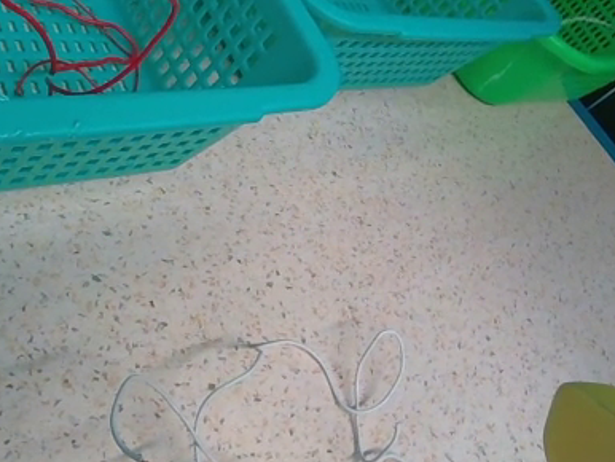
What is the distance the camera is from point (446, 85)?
0.570 m

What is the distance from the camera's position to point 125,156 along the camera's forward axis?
0.286 m

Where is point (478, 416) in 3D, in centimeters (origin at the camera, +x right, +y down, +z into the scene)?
(9.7, 10.6, 37.9)

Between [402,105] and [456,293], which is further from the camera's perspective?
[402,105]

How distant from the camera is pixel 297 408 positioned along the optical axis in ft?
1.030

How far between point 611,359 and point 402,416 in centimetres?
21.5

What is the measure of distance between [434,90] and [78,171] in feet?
1.185

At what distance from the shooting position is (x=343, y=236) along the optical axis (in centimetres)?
39.5

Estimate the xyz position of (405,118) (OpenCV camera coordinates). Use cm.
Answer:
(7.7, -9.0, 50.4)

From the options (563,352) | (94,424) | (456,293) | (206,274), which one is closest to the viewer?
(94,424)

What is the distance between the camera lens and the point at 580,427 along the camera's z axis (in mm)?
93

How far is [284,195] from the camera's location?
0.384 meters

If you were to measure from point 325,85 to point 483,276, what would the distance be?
0.740 feet

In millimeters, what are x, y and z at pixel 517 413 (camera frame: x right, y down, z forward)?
(124, 109, 399)

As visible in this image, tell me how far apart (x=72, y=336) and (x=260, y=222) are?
133 mm

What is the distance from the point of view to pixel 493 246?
47.8cm

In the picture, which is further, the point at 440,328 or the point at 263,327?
the point at 440,328

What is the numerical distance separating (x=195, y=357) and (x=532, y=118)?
0.462 m

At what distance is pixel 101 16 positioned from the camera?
36.9 centimetres

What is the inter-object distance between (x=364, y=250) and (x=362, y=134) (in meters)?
0.105

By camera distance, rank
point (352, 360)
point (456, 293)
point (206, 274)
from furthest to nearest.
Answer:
point (456, 293), point (352, 360), point (206, 274)

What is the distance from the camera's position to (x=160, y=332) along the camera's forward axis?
0.292 m

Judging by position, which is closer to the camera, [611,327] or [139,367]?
[139,367]
